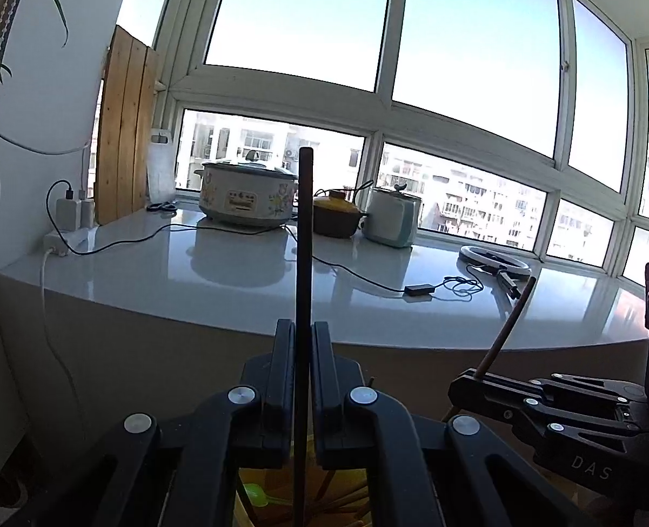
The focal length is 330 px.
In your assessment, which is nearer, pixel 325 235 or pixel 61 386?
pixel 61 386

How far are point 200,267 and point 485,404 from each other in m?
0.469

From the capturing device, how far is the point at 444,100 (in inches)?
41.49

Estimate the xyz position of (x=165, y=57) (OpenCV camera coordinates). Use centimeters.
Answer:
(-49.1, -64.7, 81.5)

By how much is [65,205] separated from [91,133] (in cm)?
18.3

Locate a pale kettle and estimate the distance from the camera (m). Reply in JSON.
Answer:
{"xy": [393, 218], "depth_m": 0.897}

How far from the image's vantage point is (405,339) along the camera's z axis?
423mm

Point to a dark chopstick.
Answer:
(304, 251)

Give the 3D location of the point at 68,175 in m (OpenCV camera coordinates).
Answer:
(-0.467, -0.157, 0.464)

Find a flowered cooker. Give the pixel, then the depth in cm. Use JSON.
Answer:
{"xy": [247, 194], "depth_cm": 76.9}

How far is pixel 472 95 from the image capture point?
106.0cm

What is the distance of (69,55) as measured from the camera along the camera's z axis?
0.349 metres

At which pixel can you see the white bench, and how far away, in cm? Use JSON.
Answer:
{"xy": [245, 283], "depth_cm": 49.5}

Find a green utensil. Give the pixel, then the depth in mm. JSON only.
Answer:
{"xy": [258, 494], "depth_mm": 230}

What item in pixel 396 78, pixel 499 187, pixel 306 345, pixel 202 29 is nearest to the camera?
pixel 306 345

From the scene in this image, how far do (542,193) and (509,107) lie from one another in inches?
16.45

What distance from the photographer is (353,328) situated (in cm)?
42.7

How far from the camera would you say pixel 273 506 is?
247 millimetres

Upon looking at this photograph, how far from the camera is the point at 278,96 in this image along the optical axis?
95.0 cm

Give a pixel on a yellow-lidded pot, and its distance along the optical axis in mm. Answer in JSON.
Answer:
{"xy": [338, 216], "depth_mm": 905}

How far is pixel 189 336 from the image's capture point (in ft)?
1.171

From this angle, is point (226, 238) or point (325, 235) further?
point (325, 235)

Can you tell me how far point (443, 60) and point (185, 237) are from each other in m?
1.065
